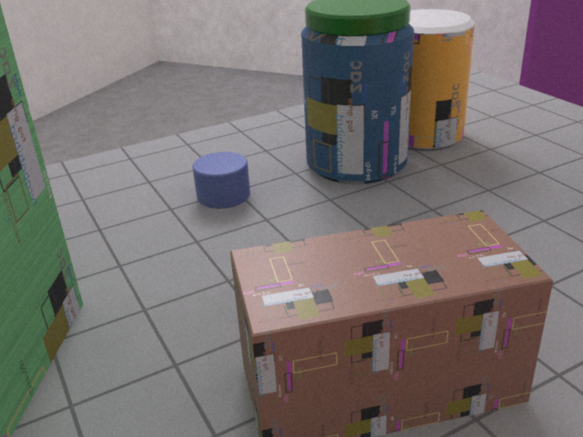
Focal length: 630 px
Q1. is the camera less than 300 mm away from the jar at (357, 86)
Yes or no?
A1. no

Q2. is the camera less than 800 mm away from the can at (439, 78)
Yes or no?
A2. yes

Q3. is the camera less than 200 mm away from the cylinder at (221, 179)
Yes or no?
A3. no

